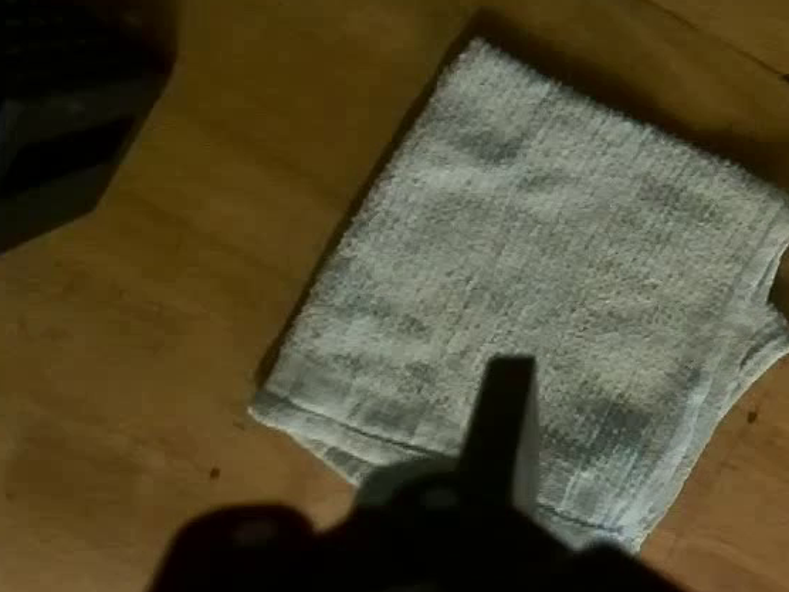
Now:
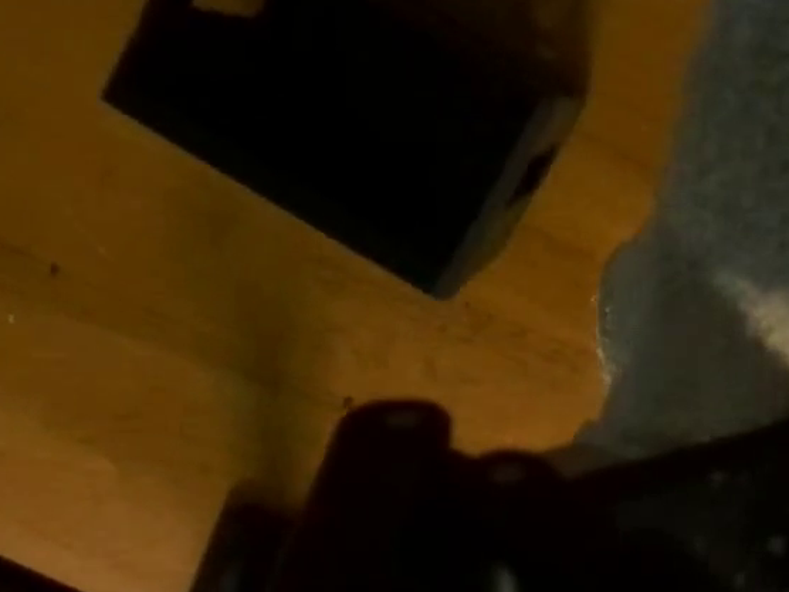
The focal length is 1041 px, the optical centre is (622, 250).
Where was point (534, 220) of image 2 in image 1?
[127, 186]
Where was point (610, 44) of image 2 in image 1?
[199, 13]
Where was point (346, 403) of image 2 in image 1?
out of view
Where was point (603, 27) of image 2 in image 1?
out of view
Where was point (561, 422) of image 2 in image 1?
[164, 383]
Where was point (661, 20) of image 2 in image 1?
out of view
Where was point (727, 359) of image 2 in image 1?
moved
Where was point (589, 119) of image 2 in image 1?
[180, 88]
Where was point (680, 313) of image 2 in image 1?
moved
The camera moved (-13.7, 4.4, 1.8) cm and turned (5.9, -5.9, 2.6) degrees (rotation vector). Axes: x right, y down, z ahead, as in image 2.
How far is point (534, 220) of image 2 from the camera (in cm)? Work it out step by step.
Same point in image 1: (127, 186)
Lens distortion: small
With the camera's turn undone = (127, 186) rotated by (-5.9, 5.9, -2.6) degrees = (253, 313)
Shift in x = 253 - 534 = -281 px
Pixels from centre = 253 - 622 = -369 px
Depth = (focal length × move right - pixels from centre × move ahead) / shift = (1041 × (-13.7) - (-369) × 1.8) / (-281) = (-14261.7 - (-664.2)) / (-281) = -13597.5 / (-281) = 48.4 cm
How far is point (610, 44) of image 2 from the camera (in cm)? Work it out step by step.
Same point in image 1: (199, 13)
Lens distortion: small
With the camera's turn undone = (199, 13) rotated by (-5.9, 5.9, -2.6) degrees = (318, 146)
Shift in x = 318 - 610 = -292 px
Pixels from centre = 318 - 622 = -304 px
Depth = (focal length × move right - pixels from centre × move ahead) / shift = (1041 × (-13.7) - (-304) × 1.8) / (-292) = (-14261.7 - (-547.2)) / (-292) = -13714.5 / (-292) = 47.0 cm
